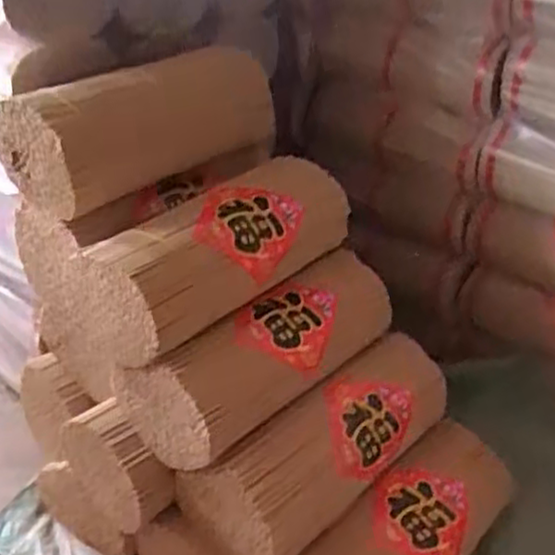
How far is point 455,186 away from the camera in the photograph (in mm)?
1074

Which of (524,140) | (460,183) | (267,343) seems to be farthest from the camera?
(460,183)

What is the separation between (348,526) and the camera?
0.78 metres

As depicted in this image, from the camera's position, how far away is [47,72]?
2.908 feet

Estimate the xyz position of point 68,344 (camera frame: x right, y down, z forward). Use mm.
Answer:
(-247, 79, 880)

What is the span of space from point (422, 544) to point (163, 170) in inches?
20.47

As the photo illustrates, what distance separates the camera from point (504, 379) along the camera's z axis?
1080mm

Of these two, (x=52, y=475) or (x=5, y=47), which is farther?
(x=52, y=475)

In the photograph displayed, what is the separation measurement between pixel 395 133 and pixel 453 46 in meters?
0.18

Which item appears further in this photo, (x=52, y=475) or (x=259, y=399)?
(x=52, y=475)

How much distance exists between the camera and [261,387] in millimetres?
797

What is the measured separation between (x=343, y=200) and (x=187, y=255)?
27.0 centimetres

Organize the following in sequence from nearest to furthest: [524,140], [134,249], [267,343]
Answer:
[134,249], [267,343], [524,140]

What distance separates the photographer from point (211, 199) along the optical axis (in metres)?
0.81

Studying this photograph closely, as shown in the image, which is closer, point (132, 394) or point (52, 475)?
point (132, 394)

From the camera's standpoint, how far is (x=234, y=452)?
756 mm

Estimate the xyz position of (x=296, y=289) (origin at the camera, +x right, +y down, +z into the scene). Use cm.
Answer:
(2.3, 1.4, 85.0)

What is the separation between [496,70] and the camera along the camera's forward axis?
978 mm

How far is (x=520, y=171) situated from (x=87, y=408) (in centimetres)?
63.3

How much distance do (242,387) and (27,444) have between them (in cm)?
42.1

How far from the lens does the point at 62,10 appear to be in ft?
2.73

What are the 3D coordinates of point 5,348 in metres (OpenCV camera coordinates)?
(-0.409, 0.106, 1.119)

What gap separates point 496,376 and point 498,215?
24.4 centimetres
